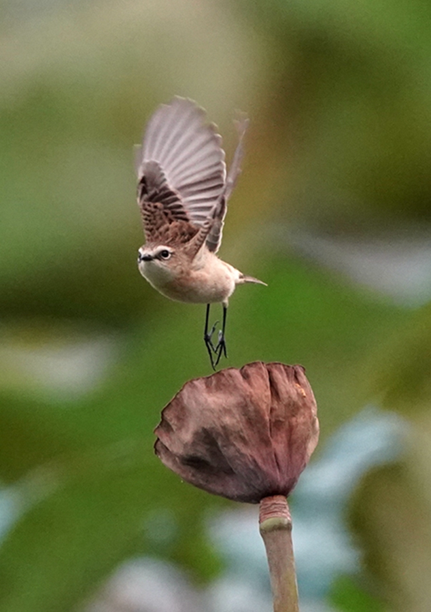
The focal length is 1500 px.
Q1. What length does the bird @ 188,210 have?
A1. 5.7 in

